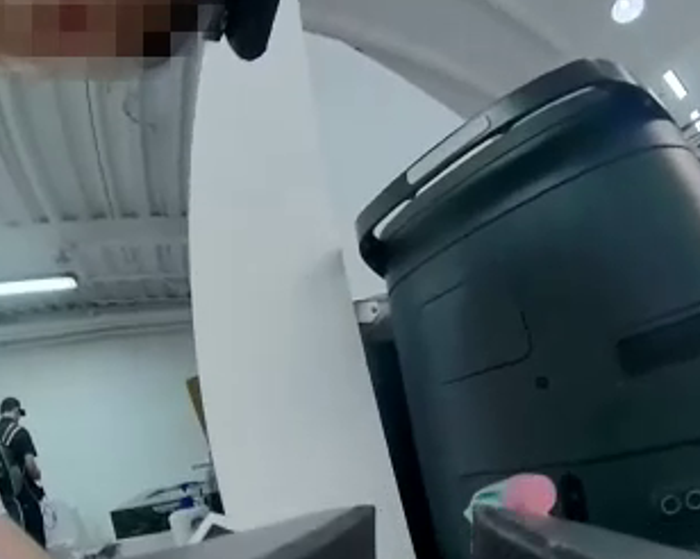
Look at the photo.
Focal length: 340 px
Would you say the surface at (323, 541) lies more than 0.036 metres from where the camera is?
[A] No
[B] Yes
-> [B]
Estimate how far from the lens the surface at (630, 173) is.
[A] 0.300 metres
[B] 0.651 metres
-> [A]
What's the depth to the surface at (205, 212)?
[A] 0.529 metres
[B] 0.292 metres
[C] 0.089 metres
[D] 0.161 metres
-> [A]
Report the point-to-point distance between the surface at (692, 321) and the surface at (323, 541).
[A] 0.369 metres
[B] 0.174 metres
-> [A]
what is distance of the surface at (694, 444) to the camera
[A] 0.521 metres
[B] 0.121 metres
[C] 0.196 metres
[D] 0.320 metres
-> [C]
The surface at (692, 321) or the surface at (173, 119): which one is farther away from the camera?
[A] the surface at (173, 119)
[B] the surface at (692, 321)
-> [A]
